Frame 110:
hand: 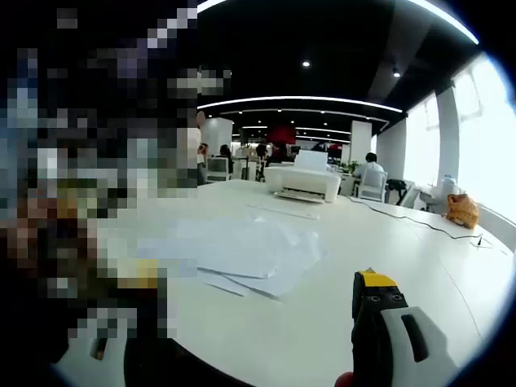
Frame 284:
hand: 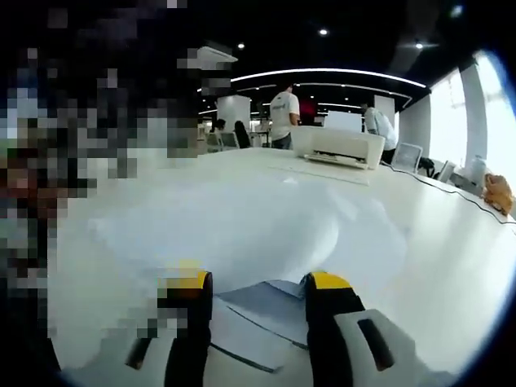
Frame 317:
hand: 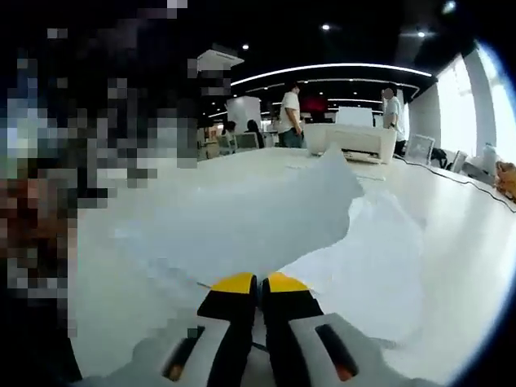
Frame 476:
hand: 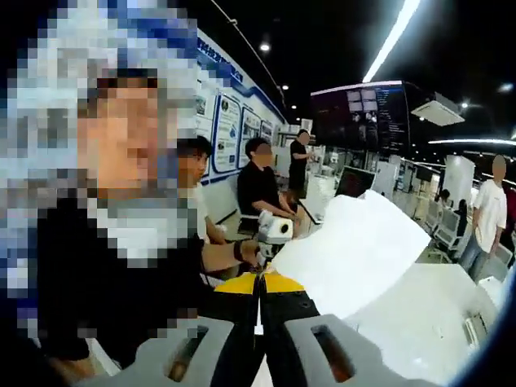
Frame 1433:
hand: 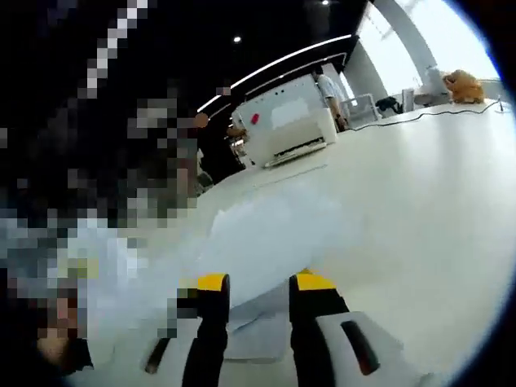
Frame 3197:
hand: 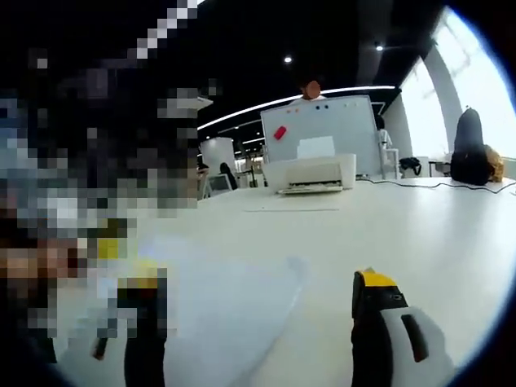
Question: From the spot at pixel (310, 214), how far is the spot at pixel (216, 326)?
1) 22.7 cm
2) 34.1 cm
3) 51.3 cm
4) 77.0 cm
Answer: 2

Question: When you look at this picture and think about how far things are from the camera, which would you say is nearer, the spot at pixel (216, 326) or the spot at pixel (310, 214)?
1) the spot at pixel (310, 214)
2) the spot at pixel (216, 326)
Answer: 2

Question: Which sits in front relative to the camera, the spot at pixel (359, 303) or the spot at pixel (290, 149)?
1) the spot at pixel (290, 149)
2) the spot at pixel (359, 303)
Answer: 2

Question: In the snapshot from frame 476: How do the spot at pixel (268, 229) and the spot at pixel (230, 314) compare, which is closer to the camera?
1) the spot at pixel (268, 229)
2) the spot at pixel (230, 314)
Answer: 2

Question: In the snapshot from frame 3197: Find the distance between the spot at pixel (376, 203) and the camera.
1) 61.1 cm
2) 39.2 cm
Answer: 2

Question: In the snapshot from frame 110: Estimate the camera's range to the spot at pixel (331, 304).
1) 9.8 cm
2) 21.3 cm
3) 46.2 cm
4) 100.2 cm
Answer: 2

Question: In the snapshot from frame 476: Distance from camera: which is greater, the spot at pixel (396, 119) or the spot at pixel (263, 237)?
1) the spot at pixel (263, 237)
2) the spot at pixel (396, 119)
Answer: 2

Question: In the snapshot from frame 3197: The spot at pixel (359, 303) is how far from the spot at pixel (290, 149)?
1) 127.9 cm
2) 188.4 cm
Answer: 1

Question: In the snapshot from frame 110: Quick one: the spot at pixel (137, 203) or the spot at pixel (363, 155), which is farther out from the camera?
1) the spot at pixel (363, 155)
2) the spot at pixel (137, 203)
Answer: 1

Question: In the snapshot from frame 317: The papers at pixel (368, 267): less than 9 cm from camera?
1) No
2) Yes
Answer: 1

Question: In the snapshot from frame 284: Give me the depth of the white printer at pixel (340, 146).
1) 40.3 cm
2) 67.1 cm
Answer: 2

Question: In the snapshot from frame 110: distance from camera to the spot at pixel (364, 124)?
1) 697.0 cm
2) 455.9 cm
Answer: 2

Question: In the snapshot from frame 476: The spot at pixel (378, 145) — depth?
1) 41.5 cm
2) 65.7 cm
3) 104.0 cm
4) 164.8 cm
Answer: 2

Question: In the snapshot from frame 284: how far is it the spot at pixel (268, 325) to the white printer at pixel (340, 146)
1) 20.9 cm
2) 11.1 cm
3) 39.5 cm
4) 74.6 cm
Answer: 4

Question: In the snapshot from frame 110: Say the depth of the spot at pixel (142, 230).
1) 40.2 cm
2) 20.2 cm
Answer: 1

